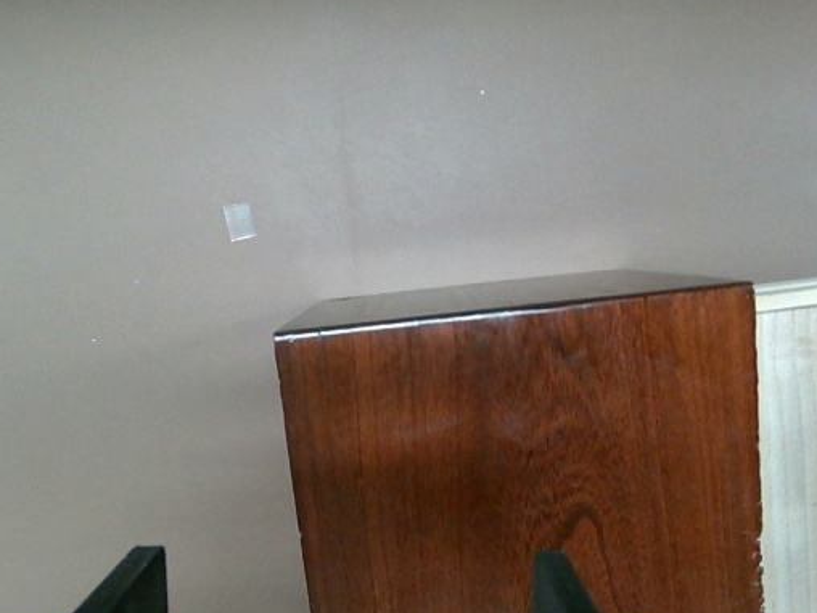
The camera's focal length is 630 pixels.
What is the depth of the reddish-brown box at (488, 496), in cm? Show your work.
Physical size ~ 25.4 cm
Opposite edges: (297, 513), (760, 473)
Size in pixels = sqrt((760 - 297)**2 + (513 - 473)**2) = 465 px
Distance from the camera = focal length * physical size / size in pixels = 630 * 25.4 / 465 = 34.4 cm
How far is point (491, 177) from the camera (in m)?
0.523
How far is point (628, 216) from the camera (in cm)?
52.6
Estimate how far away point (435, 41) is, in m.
0.509
